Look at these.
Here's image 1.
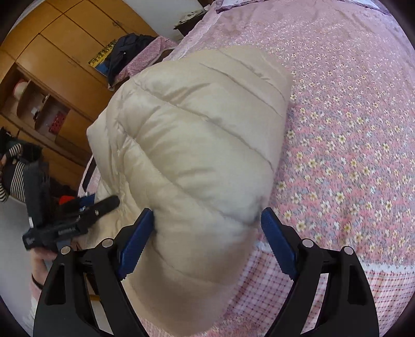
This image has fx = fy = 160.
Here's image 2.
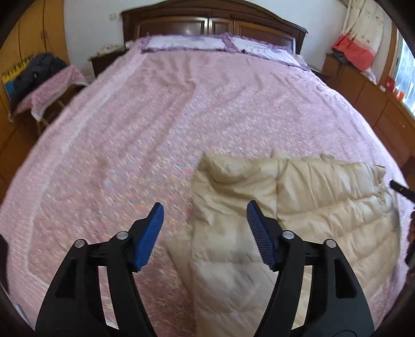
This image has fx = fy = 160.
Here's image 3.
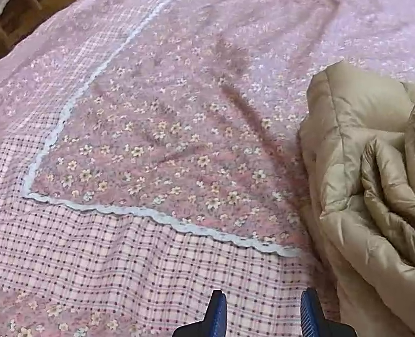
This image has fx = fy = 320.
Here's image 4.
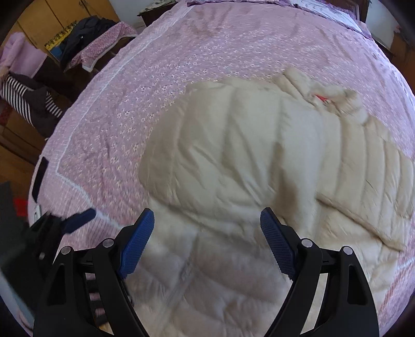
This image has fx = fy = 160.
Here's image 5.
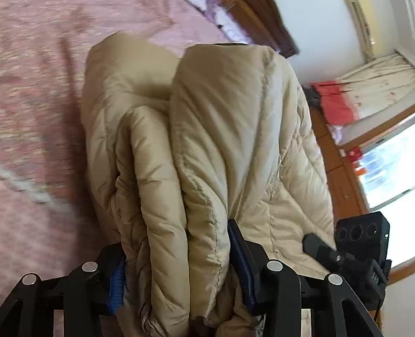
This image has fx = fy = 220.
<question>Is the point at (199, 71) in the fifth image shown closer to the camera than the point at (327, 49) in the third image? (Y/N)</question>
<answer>Y</answer>
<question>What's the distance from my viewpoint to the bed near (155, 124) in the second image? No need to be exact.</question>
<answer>328 mm</answer>
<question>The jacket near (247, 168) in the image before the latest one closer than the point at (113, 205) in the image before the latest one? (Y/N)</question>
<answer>Y</answer>
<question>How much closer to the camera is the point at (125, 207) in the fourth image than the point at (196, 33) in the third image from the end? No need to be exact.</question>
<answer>198 mm</answer>
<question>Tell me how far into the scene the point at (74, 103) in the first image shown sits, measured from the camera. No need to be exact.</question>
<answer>1166 mm</answer>
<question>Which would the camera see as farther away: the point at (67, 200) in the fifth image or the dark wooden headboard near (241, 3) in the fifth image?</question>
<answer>the dark wooden headboard near (241, 3) in the fifth image</answer>
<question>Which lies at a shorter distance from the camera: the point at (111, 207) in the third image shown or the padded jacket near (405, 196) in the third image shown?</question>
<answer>the padded jacket near (405, 196) in the third image shown</answer>
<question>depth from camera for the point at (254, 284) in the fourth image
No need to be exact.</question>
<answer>154 mm</answer>
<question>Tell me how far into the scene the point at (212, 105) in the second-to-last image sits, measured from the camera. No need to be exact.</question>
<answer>209 mm</answer>
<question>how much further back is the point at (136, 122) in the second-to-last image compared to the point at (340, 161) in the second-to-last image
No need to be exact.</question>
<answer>131 mm</answer>
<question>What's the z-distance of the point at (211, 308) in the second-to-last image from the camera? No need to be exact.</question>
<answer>150 mm</answer>
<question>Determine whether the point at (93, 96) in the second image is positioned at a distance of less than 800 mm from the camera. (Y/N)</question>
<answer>Y</answer>
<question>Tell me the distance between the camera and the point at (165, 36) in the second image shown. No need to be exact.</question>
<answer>1019 mm</answer>
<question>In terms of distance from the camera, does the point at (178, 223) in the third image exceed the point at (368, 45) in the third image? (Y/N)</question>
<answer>N</answer>
